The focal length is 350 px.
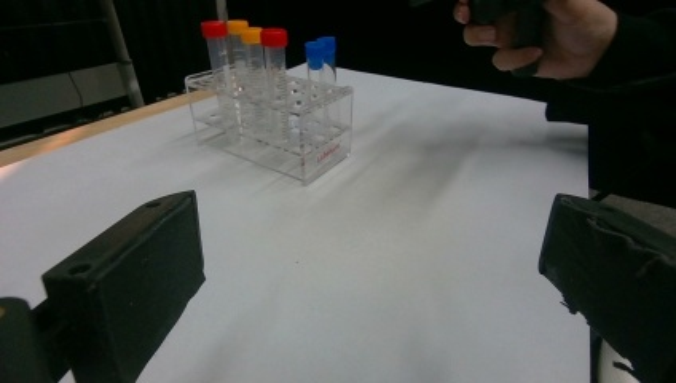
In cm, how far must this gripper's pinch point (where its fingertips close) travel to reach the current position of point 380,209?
17.9

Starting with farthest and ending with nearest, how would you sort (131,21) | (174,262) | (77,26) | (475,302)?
(131,21) > (77,26) > (475,302) > (174,262)

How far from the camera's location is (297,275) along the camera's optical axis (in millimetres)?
228

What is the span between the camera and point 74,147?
0.376 meters

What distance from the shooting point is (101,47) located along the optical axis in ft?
6.143

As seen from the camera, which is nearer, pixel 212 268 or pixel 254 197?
pixel 212 268

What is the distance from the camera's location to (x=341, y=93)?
32.3cm

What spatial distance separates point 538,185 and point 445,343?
211mm

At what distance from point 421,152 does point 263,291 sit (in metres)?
0.238

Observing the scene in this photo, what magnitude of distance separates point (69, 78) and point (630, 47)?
184.5 centimetres

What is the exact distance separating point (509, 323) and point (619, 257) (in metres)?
0.156

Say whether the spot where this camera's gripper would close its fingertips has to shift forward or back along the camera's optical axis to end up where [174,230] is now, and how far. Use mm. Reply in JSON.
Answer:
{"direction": "back", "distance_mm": 39}

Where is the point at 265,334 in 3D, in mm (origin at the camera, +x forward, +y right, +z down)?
(192, -40, 79)

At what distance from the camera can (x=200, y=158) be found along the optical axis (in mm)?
360

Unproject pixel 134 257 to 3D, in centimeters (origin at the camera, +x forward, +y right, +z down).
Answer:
(6.2, -3.7, 1.2)

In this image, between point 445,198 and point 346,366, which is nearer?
point 346,366

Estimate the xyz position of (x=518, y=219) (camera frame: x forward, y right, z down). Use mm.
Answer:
(284, 149, 22)

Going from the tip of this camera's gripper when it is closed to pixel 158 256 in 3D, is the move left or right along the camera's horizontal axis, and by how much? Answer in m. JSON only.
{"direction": "left", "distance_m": 0.045}

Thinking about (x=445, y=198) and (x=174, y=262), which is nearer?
(x=174, y=262)

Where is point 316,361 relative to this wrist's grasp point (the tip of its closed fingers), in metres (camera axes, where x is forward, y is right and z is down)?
(0.066, -0.021, 0.080)

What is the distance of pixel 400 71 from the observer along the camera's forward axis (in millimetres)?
1055

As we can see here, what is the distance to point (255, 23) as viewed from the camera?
1.437 metres

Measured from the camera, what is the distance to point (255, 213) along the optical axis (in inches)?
11.18

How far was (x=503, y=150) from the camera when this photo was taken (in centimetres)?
38.8

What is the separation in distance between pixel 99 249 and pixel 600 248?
0.314 ft

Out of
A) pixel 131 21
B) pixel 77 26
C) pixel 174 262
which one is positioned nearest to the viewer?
pixel 174 262

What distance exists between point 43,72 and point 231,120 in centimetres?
196.2
